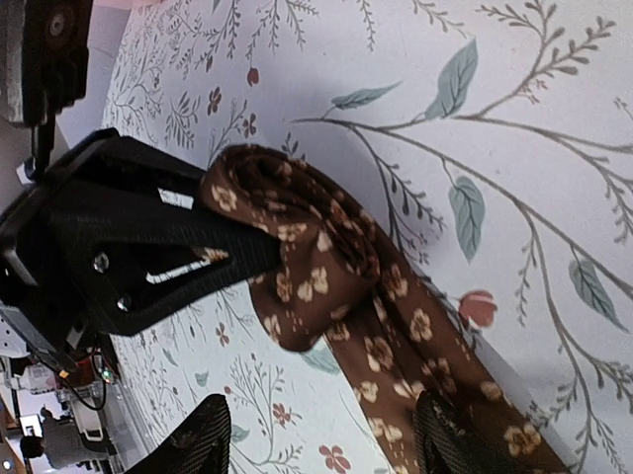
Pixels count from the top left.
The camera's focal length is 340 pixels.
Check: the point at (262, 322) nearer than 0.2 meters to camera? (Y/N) Y
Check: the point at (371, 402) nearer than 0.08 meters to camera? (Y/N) N
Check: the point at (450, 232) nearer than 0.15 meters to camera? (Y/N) Y
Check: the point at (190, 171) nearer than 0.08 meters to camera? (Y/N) N
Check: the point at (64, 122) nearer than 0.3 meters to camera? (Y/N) N
